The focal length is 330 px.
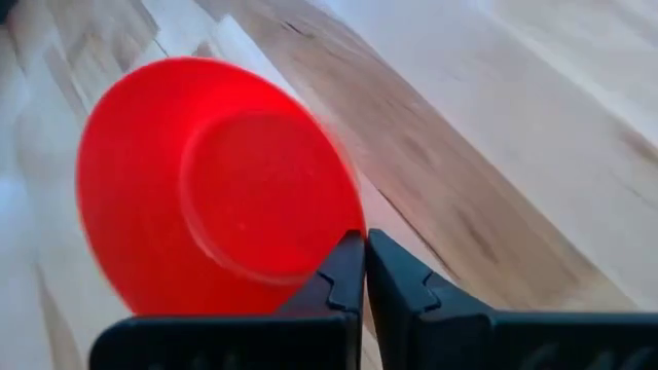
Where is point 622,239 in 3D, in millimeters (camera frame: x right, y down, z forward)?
(105, 19, 123)

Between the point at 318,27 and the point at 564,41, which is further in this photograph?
the point at 318,27

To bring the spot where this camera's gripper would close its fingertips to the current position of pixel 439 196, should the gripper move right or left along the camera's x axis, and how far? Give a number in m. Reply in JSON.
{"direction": "right", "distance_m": 0.036}

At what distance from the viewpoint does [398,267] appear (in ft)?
0.258

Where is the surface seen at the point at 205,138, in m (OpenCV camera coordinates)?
(-0.058, -0.022, 0.152)

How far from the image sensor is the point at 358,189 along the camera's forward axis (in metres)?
0.164

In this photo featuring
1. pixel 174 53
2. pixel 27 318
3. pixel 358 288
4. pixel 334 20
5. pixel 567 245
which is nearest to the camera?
pixel 358 288

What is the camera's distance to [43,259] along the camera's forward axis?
0.832ft

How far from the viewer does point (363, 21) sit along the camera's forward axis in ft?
0.572

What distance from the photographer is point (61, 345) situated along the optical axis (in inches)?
9.23

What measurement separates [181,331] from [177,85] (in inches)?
4.91

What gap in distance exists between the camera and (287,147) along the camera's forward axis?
144mm

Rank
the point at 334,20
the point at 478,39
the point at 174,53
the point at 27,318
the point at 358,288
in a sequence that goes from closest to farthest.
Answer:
the point at 358,288 → the point at 478,39 → the point at 334,20 → the point at 174,53 → the point at 27,318

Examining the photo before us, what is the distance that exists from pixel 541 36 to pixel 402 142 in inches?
2.82

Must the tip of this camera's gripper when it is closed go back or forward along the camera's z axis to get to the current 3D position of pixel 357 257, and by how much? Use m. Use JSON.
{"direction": "back", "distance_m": 0.025}

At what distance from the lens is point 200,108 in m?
0.145

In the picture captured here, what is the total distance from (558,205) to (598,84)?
0.049 m

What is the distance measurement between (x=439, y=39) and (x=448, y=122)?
0.133 feet

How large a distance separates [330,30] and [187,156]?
0.325 ft

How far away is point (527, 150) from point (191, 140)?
144 millimetres

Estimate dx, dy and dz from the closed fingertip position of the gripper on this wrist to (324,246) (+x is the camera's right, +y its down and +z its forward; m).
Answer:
(-0.015, 0.006, 0.033)

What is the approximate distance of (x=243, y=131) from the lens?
14.8 cm

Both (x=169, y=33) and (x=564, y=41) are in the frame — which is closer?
(x=564, y=41)

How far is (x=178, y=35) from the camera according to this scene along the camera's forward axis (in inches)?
8.92

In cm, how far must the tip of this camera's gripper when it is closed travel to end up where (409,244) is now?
5.0

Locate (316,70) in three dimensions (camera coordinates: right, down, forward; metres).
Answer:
(-0.010, -0.062, 0.182)

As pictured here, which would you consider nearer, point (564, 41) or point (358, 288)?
point (358, 288)
